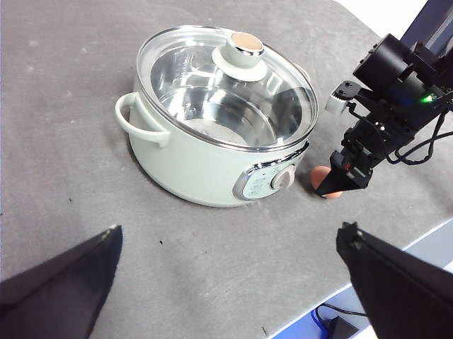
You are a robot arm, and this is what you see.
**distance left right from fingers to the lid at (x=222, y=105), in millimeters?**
Left by 15 mm.

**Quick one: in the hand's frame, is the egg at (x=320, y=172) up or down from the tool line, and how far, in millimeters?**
Down by 111 mm.

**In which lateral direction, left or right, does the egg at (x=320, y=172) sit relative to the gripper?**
Right.

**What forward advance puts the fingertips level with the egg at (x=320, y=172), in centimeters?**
About 36.1 cm.

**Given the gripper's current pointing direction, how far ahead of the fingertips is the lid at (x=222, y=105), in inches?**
About 16.3 in.

